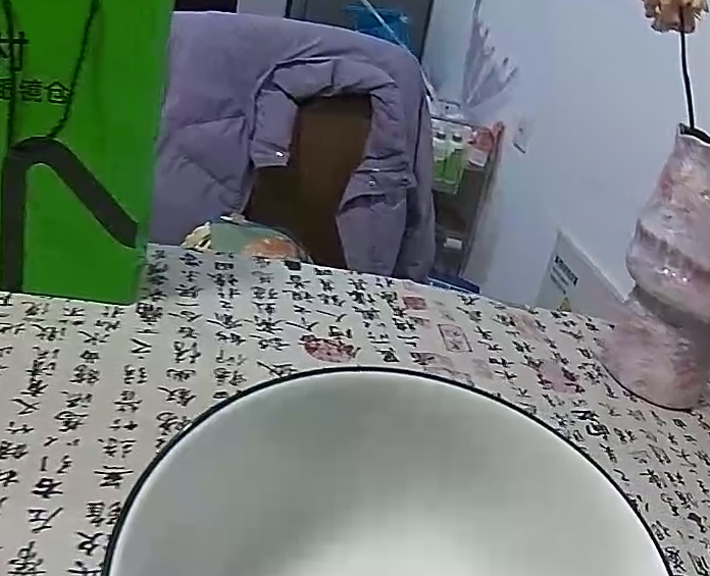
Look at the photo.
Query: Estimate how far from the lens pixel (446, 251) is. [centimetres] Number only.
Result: 233.0
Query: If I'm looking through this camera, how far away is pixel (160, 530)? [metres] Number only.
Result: 0.134
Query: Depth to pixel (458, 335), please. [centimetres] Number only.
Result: 71.2
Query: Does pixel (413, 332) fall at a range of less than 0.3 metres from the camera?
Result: No.
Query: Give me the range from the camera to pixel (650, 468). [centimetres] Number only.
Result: 58.6
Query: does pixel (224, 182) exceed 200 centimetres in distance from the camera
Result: No.
